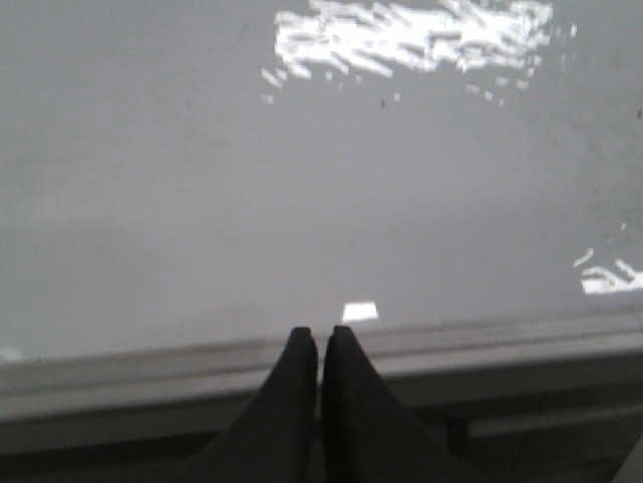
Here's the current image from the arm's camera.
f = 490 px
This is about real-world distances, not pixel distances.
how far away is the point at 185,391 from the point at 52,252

Approx. 67 mm.

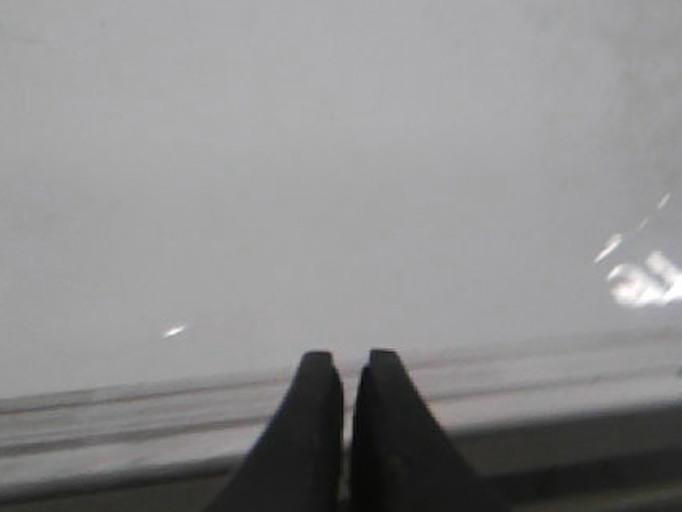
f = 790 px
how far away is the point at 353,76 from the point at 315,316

Approx. 61 mm.

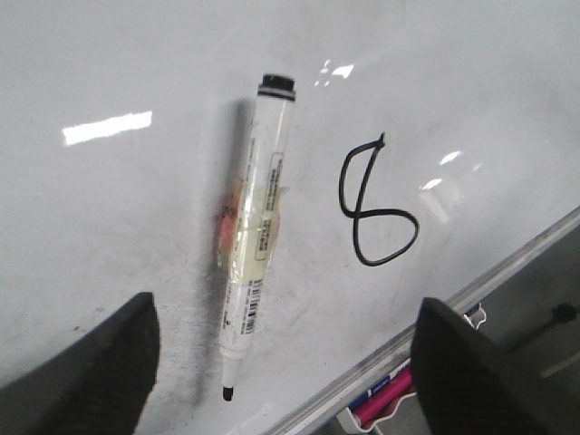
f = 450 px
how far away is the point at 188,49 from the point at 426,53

Approx. 151 mm.

